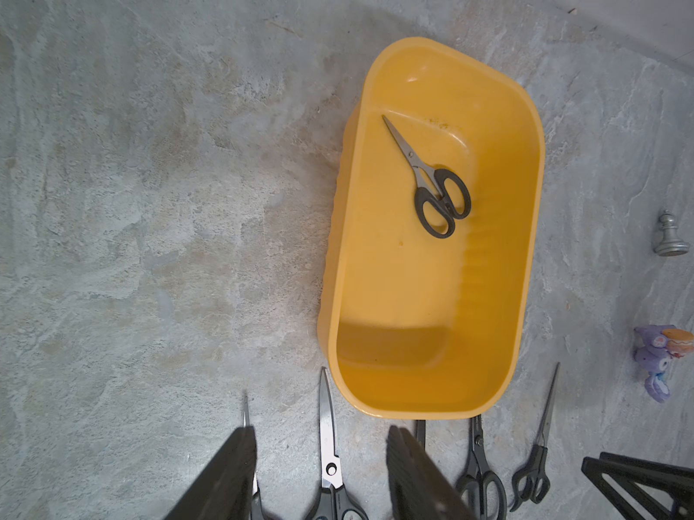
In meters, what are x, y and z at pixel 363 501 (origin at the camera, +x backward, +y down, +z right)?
(-0.261, 0.206, 0.014)

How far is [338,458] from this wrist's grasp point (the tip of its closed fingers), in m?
0.190

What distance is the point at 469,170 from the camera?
0.971ft

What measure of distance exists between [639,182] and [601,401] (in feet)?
0.867

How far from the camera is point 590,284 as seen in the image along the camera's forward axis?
0.371 metres

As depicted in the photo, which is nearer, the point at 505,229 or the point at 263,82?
the point at 263,82

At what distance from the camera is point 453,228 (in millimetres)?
283

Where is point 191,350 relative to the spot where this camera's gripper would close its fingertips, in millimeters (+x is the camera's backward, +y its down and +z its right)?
(-112, 9, -108)

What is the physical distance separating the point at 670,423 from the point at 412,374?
1.517 ft

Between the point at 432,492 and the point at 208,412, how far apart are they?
201 millimetres

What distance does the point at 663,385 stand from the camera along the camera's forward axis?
409mm

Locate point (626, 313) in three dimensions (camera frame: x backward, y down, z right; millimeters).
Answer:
(-400, 65, 355)

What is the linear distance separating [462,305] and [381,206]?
0.398 feet

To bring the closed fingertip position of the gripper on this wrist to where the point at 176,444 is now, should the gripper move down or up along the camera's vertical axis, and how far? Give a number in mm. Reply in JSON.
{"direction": "down", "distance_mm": 74}

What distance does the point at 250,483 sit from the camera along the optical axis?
3.13 inches

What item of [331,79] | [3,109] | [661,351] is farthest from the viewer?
[661,351]

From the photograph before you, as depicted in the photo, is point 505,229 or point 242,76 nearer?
point 242,76

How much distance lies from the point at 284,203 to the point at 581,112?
1.166 feet

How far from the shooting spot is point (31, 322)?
169 millimetres

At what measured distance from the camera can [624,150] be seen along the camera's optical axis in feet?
1.268

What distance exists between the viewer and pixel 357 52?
0.251 m

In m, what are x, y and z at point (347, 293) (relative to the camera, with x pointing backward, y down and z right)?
(-0.251, 0.028, -0.001)

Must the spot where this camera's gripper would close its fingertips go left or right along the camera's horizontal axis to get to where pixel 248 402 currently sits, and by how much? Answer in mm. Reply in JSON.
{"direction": "left", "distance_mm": 71}

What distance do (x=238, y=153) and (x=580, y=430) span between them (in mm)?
483

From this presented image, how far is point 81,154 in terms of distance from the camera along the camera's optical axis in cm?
17.9

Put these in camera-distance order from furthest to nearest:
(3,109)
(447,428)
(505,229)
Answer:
(447,428)
(505,229)
(3,109)

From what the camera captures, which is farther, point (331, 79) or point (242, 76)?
point (331, 79)
